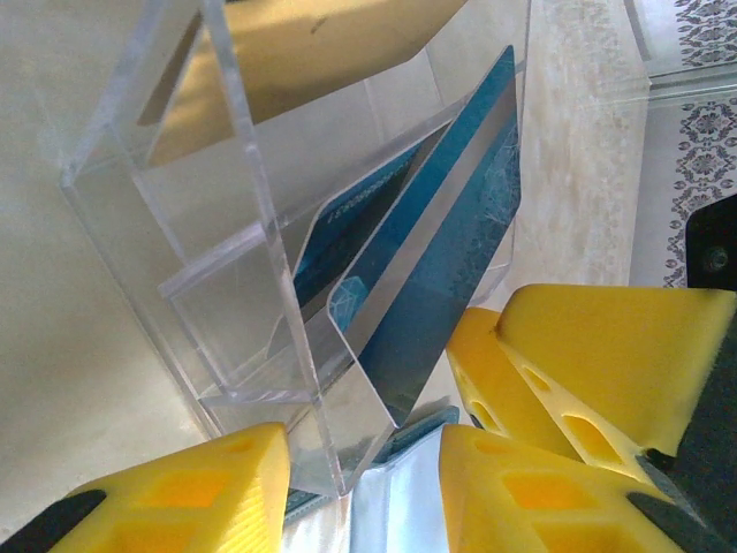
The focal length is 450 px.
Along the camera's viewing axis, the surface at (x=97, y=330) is 0.099 m out.
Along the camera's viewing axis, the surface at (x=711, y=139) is 0.658 m out.
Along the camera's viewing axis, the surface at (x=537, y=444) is 0.116 m out.
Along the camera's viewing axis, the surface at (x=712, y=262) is 0.152 m out.
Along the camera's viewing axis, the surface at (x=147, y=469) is 0.070 m out.
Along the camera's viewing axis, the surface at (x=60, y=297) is 0.092 m out.
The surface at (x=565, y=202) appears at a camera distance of 0.364 m.
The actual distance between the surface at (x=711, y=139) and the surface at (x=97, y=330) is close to 0.829 m.
